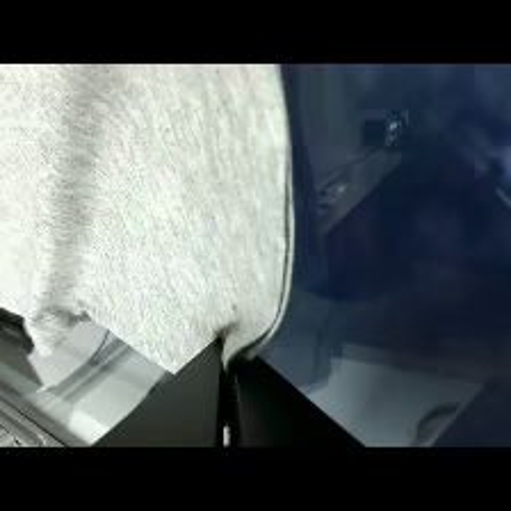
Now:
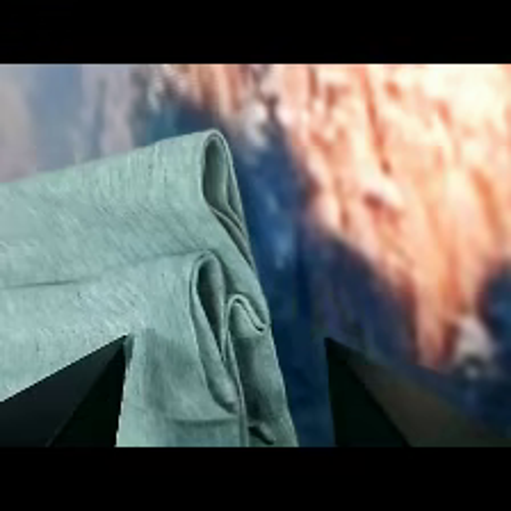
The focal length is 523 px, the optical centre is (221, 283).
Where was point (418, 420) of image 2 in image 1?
on the gripper
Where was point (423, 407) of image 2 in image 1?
on the gripper
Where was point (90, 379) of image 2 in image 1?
on the gripper
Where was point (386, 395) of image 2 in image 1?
on the gripper
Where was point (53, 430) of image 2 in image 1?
on the gripper
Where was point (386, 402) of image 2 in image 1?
on the gripper
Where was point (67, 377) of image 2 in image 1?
on the gripper
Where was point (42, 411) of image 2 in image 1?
on the gripper
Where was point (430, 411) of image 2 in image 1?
on the gripper
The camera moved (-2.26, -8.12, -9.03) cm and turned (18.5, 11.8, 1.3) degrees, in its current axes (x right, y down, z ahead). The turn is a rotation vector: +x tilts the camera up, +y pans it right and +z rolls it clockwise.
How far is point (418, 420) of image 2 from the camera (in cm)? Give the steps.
Same point in image 1: it moves with the camera, so can't triangulate
Depth ≈ 13.2 cm
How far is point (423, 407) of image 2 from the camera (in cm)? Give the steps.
Same point in image 1: it moves with the camera, so can't triangulate
Depth ≈ 13.9 cm
